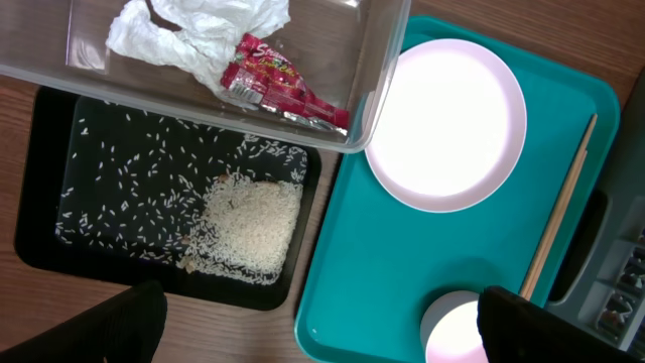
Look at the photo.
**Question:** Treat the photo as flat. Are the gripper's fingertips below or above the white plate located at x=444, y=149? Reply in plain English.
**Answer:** The gripper's fingertips appear below the white plate located at x=444, y=149 in the photo.

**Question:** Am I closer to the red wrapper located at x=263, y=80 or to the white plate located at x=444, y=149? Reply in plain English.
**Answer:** Between the red wrapper located at x=263, y=80 and the white plate located at x=444, y=149, the end effector is closest to the red wrapper.

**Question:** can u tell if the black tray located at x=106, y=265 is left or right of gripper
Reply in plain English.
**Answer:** To line up with the black tray located at x=106, y=265, the gripper must shift left.

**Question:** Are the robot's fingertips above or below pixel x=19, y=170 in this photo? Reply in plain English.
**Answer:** In the photo, the robot's fingertips are below pixel x=19, y=170.

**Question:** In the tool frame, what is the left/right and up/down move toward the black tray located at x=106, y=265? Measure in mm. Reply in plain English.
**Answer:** Aligning the claw with the black tray located at x=106, y=265 in gripper coordinates takes 238 mm left and 166 mm down.

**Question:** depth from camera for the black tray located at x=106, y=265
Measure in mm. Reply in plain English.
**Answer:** Along the camera's viewing axis, the black tray located at x=106, y=265 is 356 mm out.

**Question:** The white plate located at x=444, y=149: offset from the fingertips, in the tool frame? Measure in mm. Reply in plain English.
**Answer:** The TCP reaches the white plate located at x=444, y=149 after a tool-frame translation of 139 mm right, 59 mm down and 284 mm forward.

